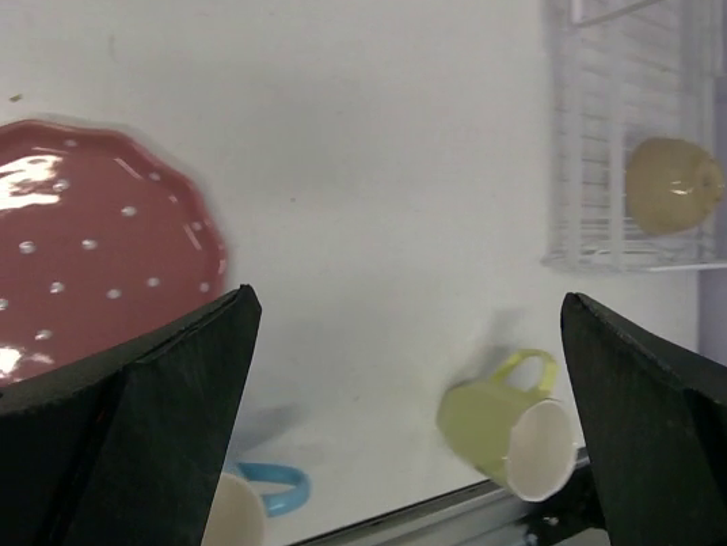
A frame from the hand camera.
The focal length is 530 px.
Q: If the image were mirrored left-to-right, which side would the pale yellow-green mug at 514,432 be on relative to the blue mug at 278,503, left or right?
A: left
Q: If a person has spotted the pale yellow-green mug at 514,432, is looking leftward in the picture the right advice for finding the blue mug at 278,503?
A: yes
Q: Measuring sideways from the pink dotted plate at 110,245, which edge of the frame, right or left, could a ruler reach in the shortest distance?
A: left
